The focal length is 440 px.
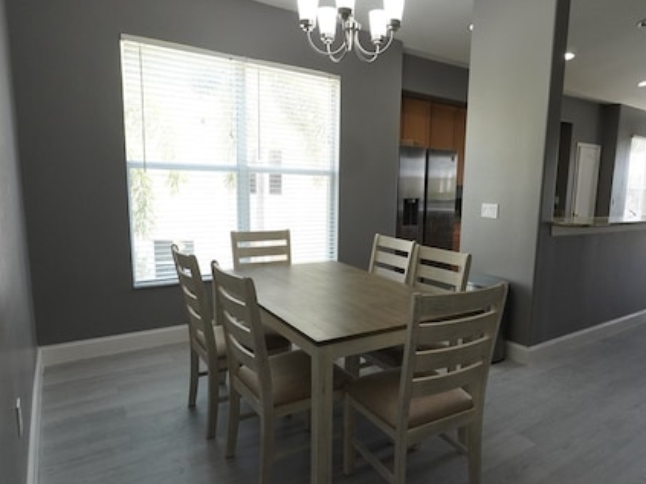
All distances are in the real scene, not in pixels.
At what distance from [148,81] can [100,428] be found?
89.7 inches

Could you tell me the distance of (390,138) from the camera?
441 cm

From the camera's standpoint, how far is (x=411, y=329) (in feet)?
4.66

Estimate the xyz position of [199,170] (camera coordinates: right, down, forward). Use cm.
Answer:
(-92, -55, 360)

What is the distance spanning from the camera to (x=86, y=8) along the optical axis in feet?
10.2

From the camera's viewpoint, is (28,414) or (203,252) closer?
(28,414)

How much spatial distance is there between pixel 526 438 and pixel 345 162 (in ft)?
9.33

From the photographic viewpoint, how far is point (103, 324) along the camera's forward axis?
3.39 meters

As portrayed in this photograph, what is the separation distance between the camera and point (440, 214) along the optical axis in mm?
4979

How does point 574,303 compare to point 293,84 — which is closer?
point 574,303

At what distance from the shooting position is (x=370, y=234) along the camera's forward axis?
4.44 meters

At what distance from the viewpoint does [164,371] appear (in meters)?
3.08

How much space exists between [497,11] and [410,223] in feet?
7.26

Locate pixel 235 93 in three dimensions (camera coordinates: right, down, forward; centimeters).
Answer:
(-66, -117, 367)

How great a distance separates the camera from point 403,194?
15.1ft

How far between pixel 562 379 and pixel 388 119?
2.84 meters

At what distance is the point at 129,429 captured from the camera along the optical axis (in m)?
2.40

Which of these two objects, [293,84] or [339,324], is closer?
[339,324]

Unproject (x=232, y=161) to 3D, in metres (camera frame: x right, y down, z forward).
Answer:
(-0.70, -0.65, 3.72)

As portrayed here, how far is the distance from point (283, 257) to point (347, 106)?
1.65 metres

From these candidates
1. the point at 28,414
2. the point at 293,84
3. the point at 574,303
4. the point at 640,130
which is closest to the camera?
the point at 28,414

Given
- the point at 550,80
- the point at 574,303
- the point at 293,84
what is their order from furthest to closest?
1. the point at 293,84
2. the point at 574,303
3. the point at 550,80

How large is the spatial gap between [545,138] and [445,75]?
2.49 metres
